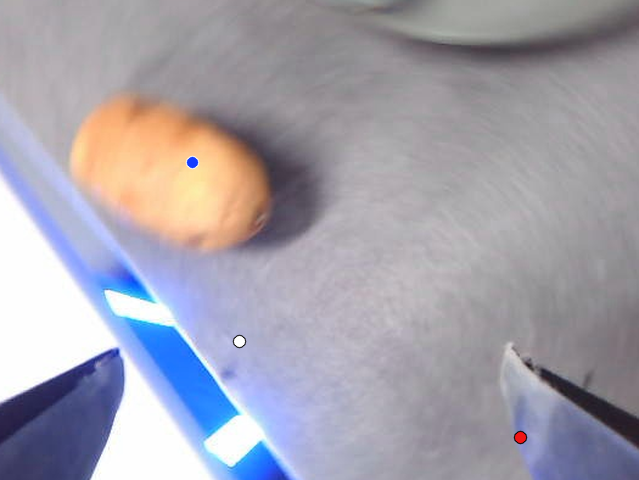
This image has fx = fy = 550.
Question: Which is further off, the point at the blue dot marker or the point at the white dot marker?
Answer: The point at the white dot marker.

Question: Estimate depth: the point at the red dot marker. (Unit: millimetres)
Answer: Roughly 121 mm.

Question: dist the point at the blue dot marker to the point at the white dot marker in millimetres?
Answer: Roughly 92 mm.

